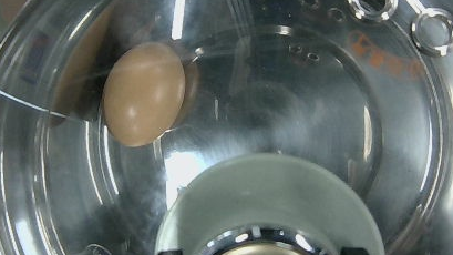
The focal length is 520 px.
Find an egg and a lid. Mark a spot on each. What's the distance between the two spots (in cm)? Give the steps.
Egg: pixel (145, 85), depth ≈ 27.1 cm
Lid: pixel (359, 89), depth ≈ 28.5 cm
Gap in the image plane ≈ 11.6 cm
Depth gap = 28.5 - 27.1 = 1.4 cm
Distance = √(gap in the image plane² + depth gap²) = √(11.6² + 1.4²) = 11.7 cm
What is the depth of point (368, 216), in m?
0.175
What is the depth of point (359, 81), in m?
0.284
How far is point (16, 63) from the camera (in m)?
0.211
